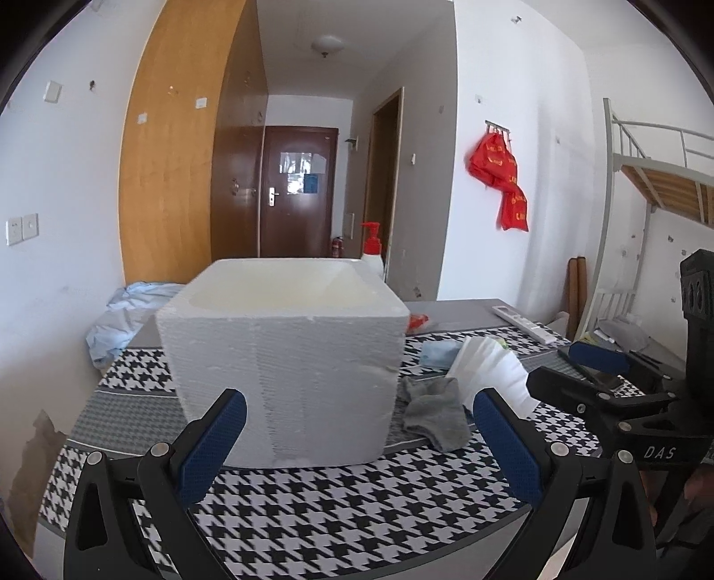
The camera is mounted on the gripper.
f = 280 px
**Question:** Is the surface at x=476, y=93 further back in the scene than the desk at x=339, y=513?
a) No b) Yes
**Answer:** b) Yes

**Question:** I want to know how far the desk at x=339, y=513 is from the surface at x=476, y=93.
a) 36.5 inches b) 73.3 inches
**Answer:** b) 73.3 inches

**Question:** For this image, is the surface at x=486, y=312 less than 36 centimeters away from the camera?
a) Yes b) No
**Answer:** b) No

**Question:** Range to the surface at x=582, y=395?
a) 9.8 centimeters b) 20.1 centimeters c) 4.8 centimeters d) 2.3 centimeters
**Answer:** a) 9.8 centimeters

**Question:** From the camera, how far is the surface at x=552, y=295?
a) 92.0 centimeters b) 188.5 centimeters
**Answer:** b) 188.5 centimeters

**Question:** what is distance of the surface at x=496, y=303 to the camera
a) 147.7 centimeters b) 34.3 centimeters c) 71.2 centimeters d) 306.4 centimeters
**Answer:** c) 71.2 centimeters

